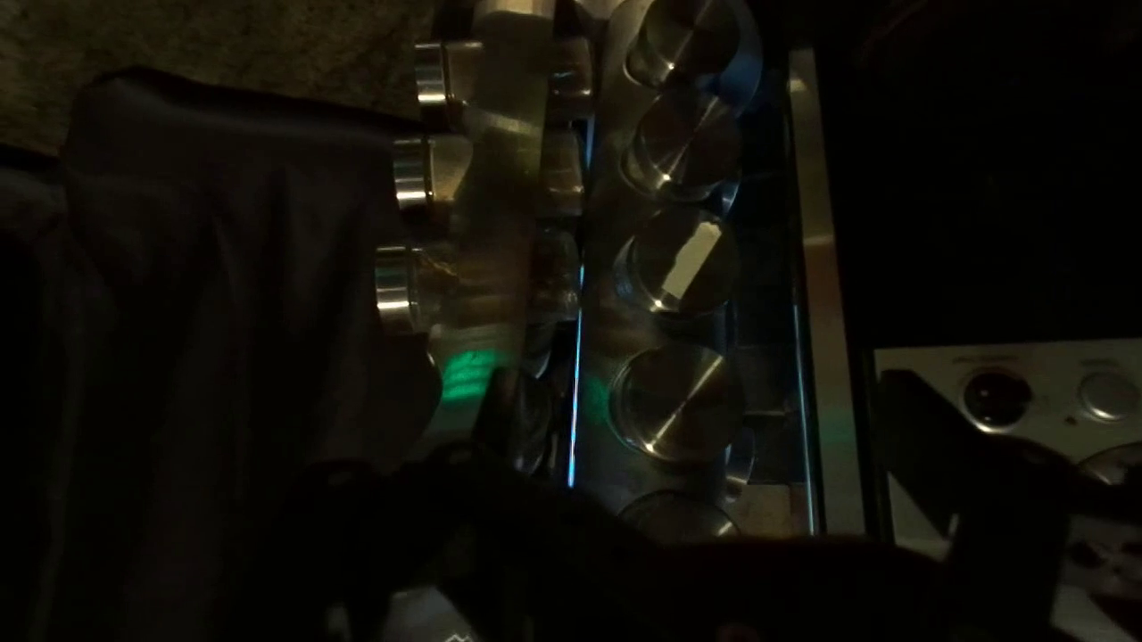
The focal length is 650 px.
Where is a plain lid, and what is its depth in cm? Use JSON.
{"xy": [681, 403], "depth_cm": 23.8}
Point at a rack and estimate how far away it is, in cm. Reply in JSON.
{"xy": [606, 342], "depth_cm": 27.6}
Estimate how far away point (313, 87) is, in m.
0.454
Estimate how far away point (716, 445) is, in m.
0.236
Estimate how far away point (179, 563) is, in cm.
56.8
